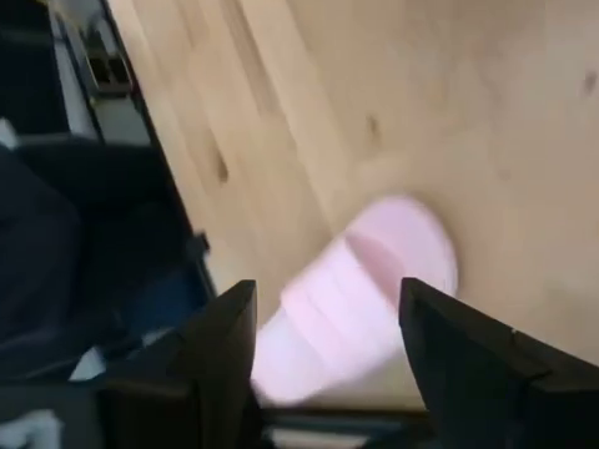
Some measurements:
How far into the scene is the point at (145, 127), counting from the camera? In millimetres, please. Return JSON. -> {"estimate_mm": 487}
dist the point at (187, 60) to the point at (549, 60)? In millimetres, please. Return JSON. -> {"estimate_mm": 327}
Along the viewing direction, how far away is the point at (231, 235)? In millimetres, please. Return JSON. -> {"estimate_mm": 426}
